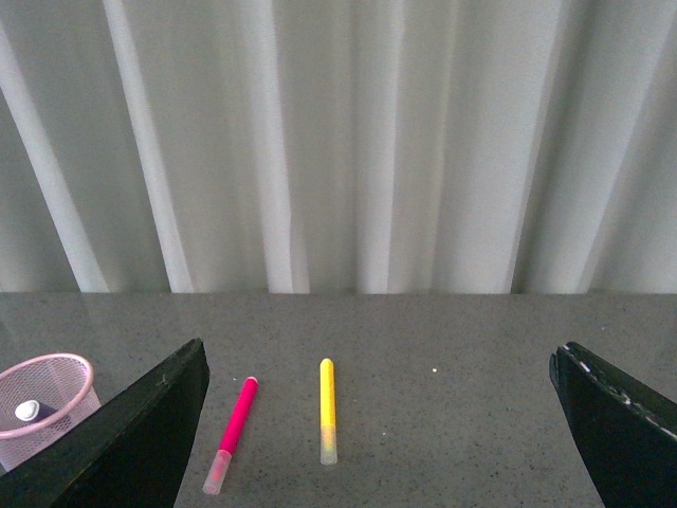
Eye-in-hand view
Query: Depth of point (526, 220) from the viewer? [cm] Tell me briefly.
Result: Seen from the camera, point (526, 220) lies at a depth of 64.6 cm.
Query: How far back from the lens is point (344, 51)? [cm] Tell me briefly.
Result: In this image, the depth of point (344, 51) is roughly 51.9 cm.
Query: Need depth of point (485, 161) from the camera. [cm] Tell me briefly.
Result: The estimated depth of point (485, 161) from the camera is 56.7 cm.
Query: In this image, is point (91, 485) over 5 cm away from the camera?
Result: Yes.
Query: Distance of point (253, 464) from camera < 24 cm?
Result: No.
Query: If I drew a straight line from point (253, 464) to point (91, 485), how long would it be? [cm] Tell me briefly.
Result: The estimated distance from point (91, 485) to point (253, 464) is 37.4 cm.
